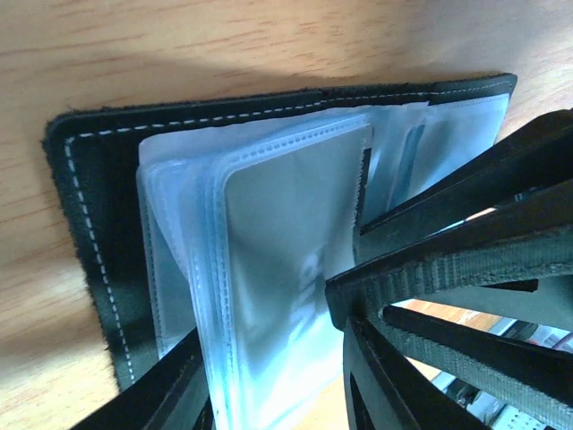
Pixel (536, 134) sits 0.10 m from the camera.
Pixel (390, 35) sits 0.09 m from the camera.
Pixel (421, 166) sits 0.11 m from the camera.
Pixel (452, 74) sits 0.12 m from the camera.
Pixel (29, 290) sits 0.07 m from the camera.
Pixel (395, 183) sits 0.11 m from the camera.
